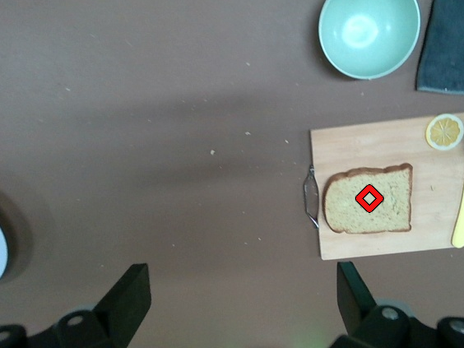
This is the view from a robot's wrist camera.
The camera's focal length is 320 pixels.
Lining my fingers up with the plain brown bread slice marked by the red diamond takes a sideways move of 18.8 centimeters to the right.
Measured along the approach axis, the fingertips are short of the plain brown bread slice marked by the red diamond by 35.9 centimeters.
